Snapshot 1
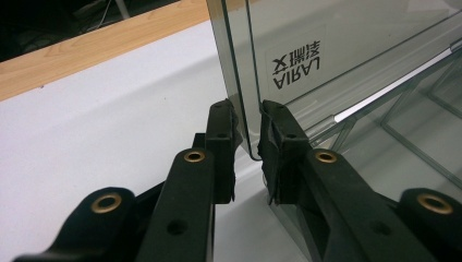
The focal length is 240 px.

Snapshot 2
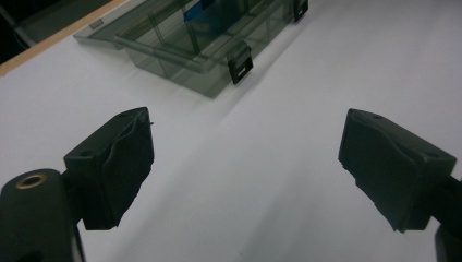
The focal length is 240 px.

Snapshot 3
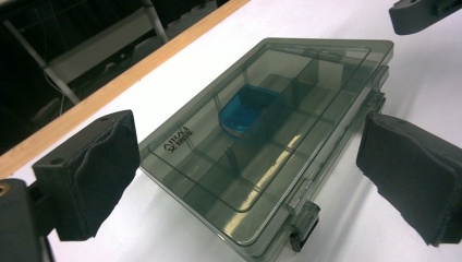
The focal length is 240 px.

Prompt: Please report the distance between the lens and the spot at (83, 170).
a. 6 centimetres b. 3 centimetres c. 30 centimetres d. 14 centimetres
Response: a. 6 centimetres

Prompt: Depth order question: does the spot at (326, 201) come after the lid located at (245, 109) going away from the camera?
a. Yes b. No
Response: b. No

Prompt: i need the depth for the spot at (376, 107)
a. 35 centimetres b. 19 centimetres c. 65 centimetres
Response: b. 19 centimetres

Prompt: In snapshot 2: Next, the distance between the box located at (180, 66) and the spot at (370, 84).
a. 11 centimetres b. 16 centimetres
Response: b. 16 centimetres

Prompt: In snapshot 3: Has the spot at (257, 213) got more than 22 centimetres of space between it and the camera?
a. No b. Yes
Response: a. No

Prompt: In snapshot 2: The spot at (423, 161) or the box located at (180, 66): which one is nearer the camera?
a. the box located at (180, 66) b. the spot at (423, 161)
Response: b. the spot at (423, 161)

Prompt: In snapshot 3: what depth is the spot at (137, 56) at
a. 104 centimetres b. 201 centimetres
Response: b. 201 centimetres

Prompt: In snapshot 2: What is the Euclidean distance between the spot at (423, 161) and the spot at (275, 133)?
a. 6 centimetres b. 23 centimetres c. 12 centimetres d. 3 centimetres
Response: c. 12 centimetres

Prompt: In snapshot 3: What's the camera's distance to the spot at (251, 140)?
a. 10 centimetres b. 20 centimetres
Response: b. 20 centimetres

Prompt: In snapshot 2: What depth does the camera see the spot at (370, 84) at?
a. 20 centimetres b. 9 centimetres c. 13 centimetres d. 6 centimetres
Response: a. 20 centimetres

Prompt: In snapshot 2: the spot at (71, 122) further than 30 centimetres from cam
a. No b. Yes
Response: a. No

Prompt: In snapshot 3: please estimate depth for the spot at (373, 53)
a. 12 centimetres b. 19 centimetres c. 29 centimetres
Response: b. 19 centimetres

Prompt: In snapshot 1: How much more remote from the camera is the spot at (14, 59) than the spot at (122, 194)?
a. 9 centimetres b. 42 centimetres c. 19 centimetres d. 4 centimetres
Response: c. 19 centimetres

